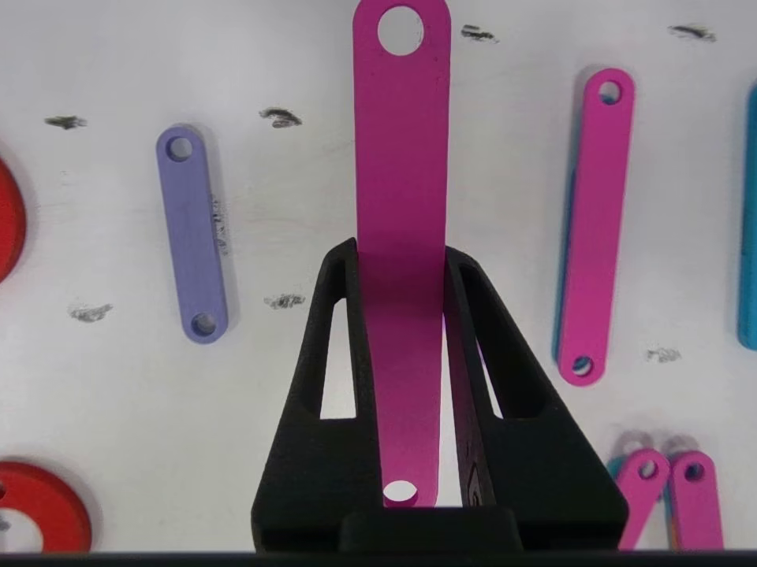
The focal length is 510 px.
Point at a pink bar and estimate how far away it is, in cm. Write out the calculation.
Location: (605, 132)
Opposite edges: (577, 385), (612, 68)
Apparent span = sqrt((612 - 577)**2 + (385 - 68)**2) = 319 px
Physical span ~ 13.1 cm
Distance from the camera = focal length * physical span / apparent span = 510 * 13.1 / 319 = 20.9 cm
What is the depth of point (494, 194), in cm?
21.7
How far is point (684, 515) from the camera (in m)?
0.232
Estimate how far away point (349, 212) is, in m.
0.215
